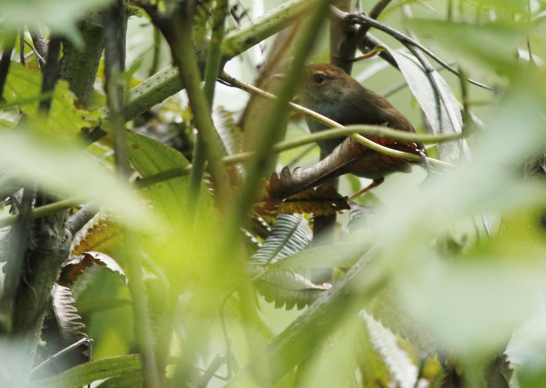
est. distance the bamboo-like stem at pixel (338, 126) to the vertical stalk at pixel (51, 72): 19.3 cm
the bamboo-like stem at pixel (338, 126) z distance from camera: 51.0 cm
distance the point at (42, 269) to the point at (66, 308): 6.1 cm
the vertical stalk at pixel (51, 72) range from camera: 39.4 cm
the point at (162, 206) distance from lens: 54.7 cm
